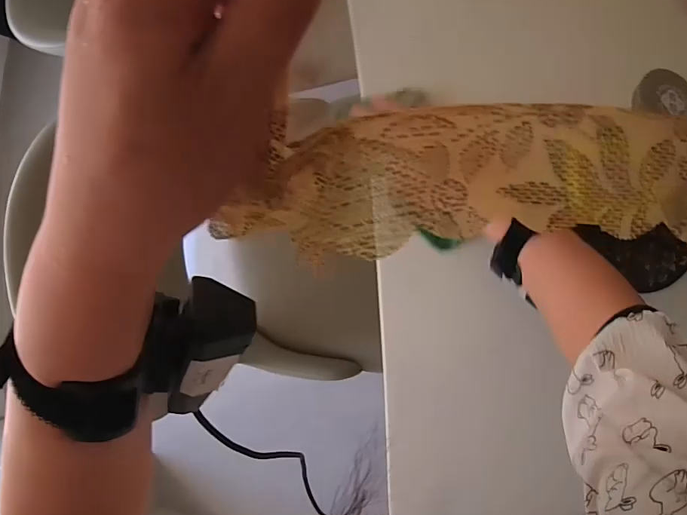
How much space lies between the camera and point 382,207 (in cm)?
12.7

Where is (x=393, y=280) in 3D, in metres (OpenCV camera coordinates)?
(0.051, 0.023, 0.468)

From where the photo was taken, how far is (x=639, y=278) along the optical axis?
1.312 feet

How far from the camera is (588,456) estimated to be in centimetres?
22.0

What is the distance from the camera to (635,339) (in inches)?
9.37

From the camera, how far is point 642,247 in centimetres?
40.3

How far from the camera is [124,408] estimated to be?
159mm

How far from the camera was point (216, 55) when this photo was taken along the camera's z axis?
0.305 feet

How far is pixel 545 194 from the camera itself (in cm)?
12.4

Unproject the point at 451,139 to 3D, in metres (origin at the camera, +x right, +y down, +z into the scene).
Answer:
(0.030, -0.032, 0.120)

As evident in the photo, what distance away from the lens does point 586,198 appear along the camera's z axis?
12.1 cm
